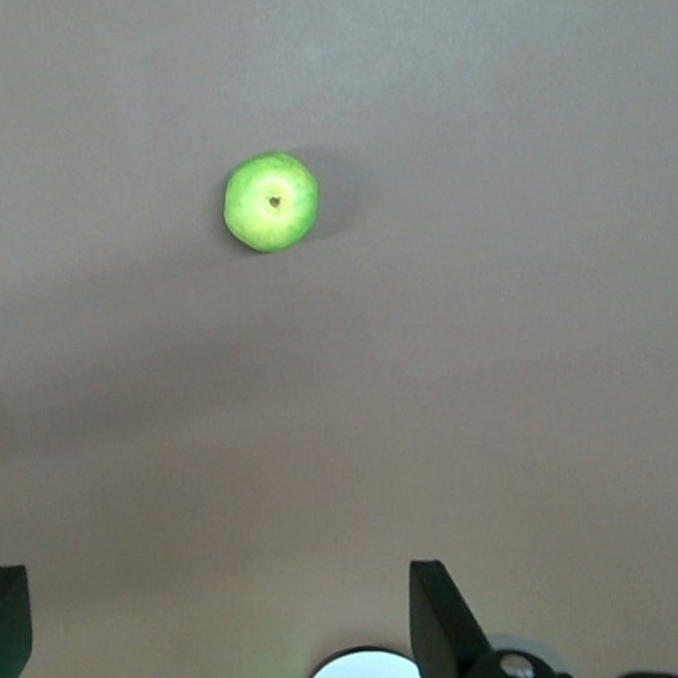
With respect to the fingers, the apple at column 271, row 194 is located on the right.
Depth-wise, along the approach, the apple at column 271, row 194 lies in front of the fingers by 13 inches.
